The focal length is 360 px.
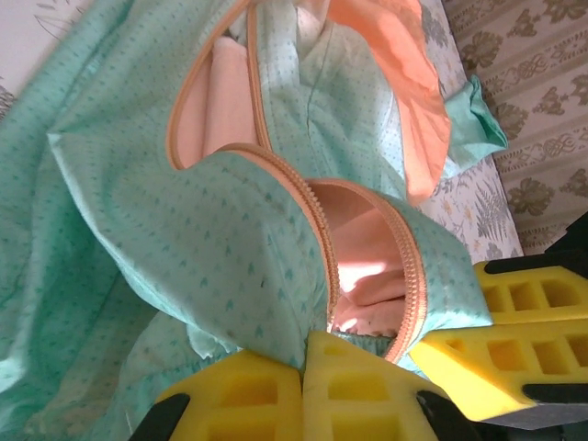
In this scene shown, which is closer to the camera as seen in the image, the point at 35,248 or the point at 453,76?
the point at 35,248

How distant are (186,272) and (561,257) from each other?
0.425ft

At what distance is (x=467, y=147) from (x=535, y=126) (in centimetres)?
18.3

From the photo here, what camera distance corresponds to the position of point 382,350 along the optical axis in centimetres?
12.1

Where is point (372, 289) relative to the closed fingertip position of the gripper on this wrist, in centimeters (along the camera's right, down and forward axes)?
(2.7, -0.8, 4.5)

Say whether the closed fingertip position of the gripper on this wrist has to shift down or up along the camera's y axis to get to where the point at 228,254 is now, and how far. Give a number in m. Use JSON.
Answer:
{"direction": "up", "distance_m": 0.026}

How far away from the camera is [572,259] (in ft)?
0.416

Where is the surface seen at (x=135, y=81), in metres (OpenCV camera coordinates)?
(-0.090, -0.078, 0.197)

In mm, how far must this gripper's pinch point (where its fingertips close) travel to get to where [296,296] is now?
20

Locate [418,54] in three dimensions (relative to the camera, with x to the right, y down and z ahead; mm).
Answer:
(138, -189, 403)

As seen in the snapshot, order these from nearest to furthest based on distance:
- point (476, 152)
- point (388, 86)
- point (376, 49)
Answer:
point (388, 86) → point (376, 49) → point (476, 152)

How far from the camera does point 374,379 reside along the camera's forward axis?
0.228 feet

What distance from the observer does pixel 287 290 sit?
81mm

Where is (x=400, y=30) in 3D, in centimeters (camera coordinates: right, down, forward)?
(10.6, -19.7, 36.7)

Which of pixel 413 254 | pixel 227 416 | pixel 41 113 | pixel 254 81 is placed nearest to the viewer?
pixel 227 416

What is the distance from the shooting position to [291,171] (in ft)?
0.326

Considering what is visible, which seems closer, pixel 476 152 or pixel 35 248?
pixel 35 248

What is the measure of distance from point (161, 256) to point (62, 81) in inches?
5.71

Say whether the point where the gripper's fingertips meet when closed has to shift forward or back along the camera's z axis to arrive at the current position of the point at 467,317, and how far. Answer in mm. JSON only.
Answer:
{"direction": "forward", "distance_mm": 23}

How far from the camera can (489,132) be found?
22.70 inches

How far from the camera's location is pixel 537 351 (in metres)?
0.113

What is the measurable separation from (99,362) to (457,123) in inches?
21.33

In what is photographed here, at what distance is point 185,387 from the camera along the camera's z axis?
0.066 m

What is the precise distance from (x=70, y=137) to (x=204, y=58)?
0.107 m

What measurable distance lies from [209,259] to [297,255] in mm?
22

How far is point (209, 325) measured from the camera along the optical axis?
0.264ft

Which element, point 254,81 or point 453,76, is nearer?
point 254,81
